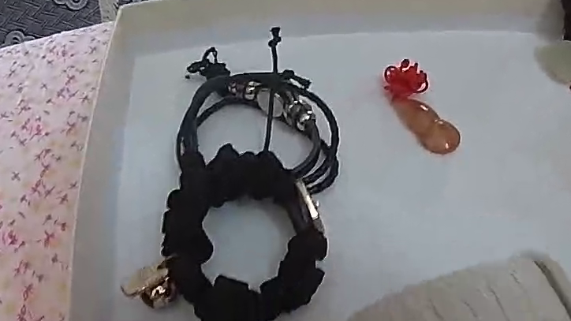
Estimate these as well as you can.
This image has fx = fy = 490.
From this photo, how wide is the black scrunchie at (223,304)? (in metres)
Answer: roughly 0.053 metres
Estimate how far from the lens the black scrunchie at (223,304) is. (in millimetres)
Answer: 152 millimetres from the camera.
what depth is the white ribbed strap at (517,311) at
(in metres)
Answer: 0.097 metres, roughly.
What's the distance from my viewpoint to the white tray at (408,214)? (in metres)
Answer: Looks like 0.193 metres.
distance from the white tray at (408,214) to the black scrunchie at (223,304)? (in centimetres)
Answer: Just about 8.2 centimetres.
